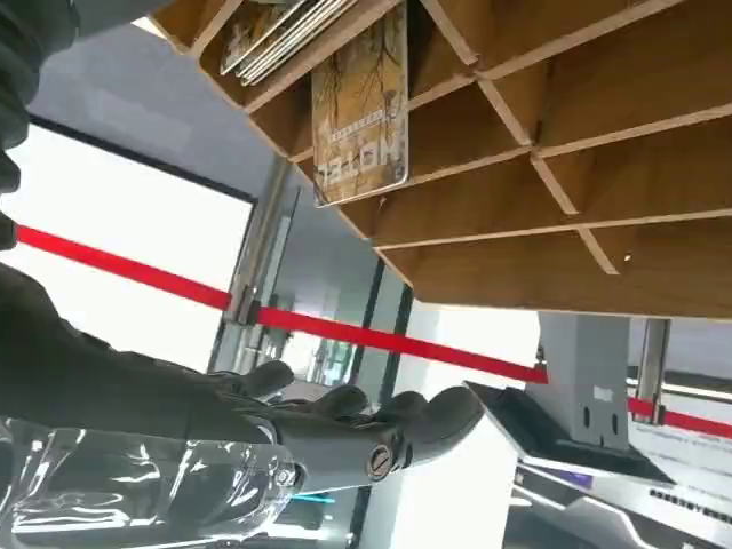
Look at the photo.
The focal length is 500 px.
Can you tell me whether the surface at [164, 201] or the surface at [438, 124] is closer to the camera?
The surface at [438, 124]
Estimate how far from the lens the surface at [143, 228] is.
Approximately 2717 millimeters
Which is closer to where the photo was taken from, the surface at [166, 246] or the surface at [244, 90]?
The surface at [244, 90]
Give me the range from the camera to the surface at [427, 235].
Approximately 198 millimeters
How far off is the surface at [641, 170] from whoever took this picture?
Approximately 137 millimeters
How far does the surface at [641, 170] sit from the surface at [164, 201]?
Approximately 2925 millimeters
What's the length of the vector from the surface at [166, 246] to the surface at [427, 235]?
Approximately 2812 millimeters
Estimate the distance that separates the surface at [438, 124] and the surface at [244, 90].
Approximately 77 millimeters
